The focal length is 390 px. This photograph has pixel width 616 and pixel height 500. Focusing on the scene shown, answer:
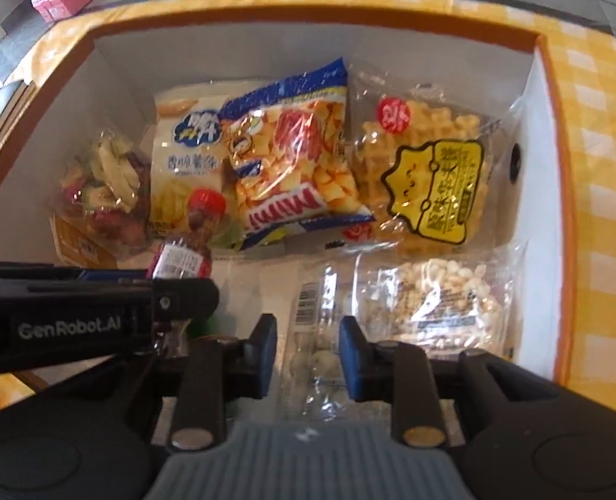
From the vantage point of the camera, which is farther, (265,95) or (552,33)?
(552,33)

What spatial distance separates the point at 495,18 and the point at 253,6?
281 millimetres

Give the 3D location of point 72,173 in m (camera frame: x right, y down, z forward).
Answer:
(-0.162, -0.051, 0.234)

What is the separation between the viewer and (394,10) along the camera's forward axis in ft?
0.553

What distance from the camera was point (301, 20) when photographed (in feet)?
0.621

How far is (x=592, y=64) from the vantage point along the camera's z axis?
0.282m

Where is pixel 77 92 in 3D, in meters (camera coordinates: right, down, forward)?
(-0.165, -0.110, 0.231)

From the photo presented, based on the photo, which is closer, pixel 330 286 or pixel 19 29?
pixel 330 286

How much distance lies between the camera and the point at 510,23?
15.2cm

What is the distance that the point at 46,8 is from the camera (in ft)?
4.391

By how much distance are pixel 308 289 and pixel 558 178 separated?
0.138m

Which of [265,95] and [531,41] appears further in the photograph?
[265,95]

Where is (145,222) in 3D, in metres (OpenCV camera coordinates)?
(-0.108, -0.017, 0.249)

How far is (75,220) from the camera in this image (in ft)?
0.742

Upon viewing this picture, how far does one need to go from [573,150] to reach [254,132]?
0.786 feet

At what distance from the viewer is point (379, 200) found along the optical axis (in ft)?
0.700

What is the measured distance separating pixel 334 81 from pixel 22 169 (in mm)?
203

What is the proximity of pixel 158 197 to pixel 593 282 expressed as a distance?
0.291m

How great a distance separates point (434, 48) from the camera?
0.179m

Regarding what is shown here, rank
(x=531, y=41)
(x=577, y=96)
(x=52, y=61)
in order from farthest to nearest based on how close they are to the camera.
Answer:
(x=52, y=61), (x=577, y=96), (x=531, y=41)

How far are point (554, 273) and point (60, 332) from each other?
153mm

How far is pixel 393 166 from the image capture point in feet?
0.670

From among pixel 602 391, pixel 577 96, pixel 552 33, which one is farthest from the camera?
pixel 552 33
